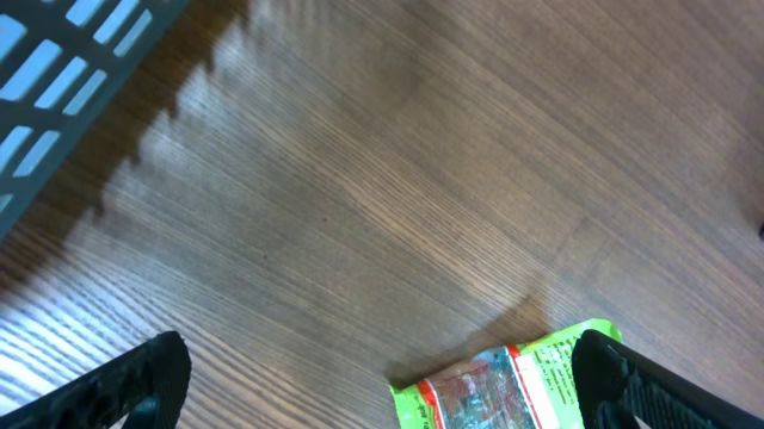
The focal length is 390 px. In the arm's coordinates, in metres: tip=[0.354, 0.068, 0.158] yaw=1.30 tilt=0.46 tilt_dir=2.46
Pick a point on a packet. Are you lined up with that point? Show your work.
Packet: at (507, 389)
Going straight down, the gripper lands at: (332, 256)
Gap right in the image ≈ 0.121 m
Gap up in the image ≈ -0.092 m
Image right, in the arm's axes = (cos(yaw), sin(yaw)) = (cos(1.30), sin(1.30)) = (0.267, 0.964)
Image up, in the arm's axes = (-sin(yaw), cos(yaw)) = (-0.964, 0.267)
Move = gap right × image right + gap up × image up = 0.121 × (0.267, 0.964) + (-0.092) × (-0.964, 0.267) = (0.121, 0.092) m
Goal = tip + move = (0.354, 0.068) + (0.121, 0.092) = (0.475, 0.160) m
Length of the move = √(0.121² + 0.092²) = 0.152 m
Lined up (within 0.02 m)? 0.152 ≥ 0.02, so no
